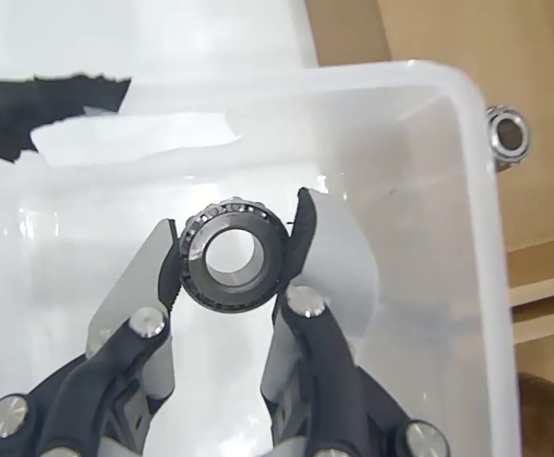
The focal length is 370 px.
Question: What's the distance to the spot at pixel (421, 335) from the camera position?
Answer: Estimated at 6.3 inches.

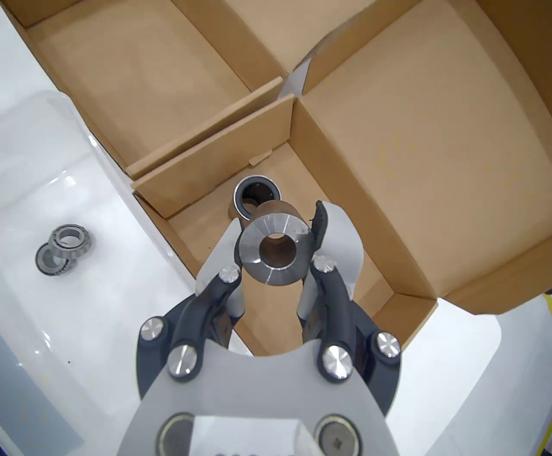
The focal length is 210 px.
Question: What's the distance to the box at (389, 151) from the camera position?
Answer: Estimated at 8.8 inches.

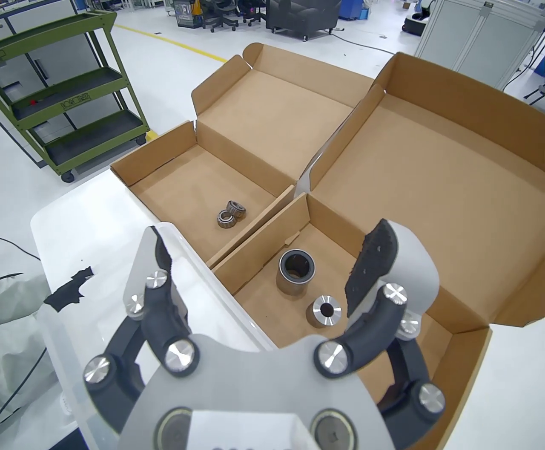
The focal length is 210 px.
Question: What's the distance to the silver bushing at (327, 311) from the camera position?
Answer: Estimated at 10.7 inches.

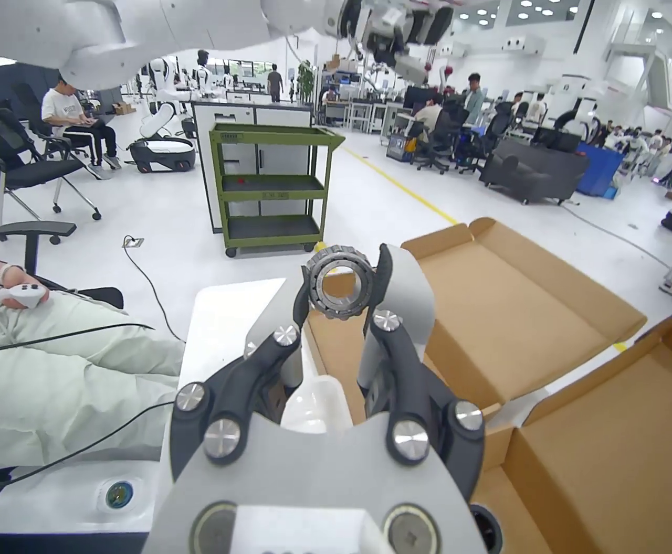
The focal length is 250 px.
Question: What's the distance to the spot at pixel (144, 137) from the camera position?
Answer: Estimated at 109.2 inches.

